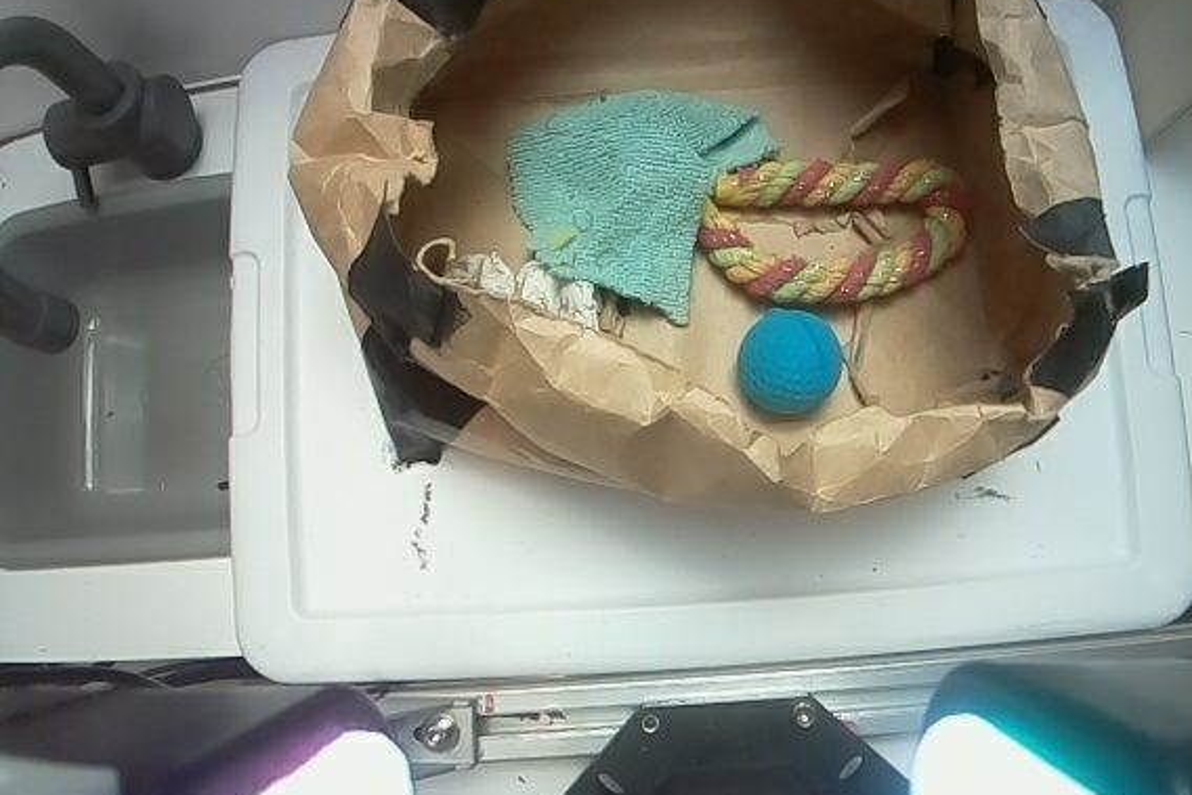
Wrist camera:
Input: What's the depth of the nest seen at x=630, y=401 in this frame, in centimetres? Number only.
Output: 18.6
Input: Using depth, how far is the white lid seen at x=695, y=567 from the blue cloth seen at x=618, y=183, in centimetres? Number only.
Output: 16.1
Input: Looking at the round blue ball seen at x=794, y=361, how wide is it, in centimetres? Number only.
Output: 4.0
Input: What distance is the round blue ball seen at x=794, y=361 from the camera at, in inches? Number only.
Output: 10.4
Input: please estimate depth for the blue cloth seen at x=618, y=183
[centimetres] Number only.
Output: 28.4
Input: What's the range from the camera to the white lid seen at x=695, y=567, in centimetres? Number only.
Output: 28.2
